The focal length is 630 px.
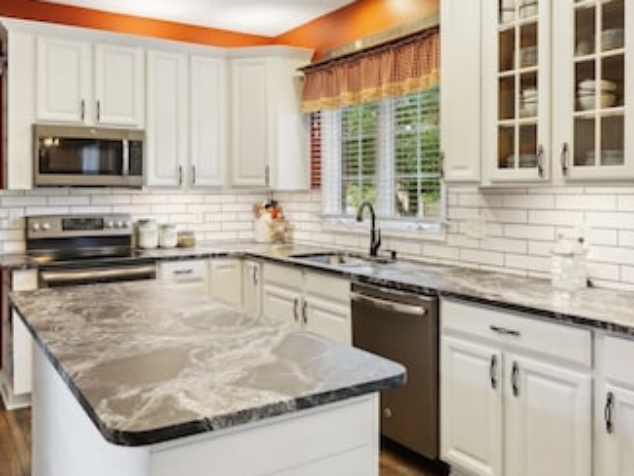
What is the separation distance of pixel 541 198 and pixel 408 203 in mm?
1057

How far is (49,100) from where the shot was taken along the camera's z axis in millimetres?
4077

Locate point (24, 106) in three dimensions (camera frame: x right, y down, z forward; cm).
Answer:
(-194, -87, 399)

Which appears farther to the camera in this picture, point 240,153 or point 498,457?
point 240,153

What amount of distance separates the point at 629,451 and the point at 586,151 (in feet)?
3.82

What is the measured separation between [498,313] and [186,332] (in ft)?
4.37

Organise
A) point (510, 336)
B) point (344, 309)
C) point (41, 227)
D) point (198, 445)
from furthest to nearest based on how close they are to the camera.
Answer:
point (41, 227)
point (344, 309)
point (510, 336)
point (198, 445)

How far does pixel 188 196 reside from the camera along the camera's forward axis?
5.03 metres

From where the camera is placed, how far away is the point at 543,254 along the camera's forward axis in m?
3.22

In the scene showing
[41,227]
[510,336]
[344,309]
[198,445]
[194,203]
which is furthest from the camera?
[194,203]

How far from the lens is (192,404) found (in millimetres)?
1355

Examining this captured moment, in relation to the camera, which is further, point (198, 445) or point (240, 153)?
point (240, 153)

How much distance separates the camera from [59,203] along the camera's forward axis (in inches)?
175

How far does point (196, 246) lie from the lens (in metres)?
4.86

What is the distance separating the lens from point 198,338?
75.8 inches

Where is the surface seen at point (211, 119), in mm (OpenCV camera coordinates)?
(-831, -927, 4805)

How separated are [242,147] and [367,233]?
1.24 m

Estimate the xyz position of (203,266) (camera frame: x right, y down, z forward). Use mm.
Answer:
(-811, 195, 4432)

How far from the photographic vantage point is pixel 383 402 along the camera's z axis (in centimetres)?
332

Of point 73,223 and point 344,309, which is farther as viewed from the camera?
point 73,223

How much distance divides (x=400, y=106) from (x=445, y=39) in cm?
96

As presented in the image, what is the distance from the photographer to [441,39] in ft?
10.8

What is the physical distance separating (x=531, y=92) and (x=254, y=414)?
212 cm
